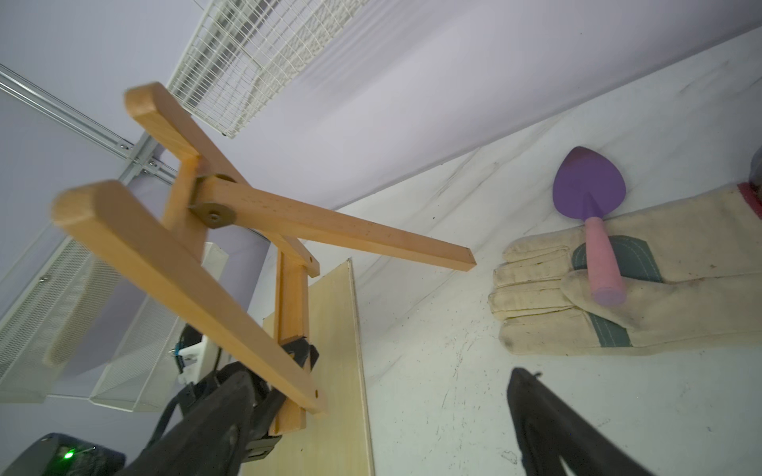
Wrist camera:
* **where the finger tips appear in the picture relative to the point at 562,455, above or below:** above
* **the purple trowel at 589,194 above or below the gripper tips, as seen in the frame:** above
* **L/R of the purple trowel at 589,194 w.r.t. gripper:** right
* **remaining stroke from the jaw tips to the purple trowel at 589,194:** 261 mm
